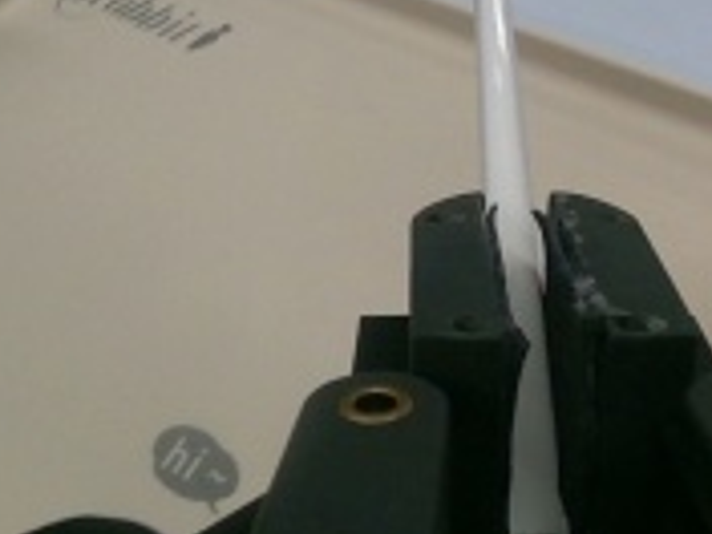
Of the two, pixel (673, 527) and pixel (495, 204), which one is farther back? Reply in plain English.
I'd go with pixel (495, 204).
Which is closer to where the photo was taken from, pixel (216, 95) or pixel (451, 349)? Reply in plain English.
Pixel (451, 349) is closer.
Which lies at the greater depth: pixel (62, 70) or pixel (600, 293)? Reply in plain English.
Pixel (62, 70), I'd say.
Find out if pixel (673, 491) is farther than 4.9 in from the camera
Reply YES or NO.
NO
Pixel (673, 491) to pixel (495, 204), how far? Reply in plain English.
The distance is about 2.0 in.
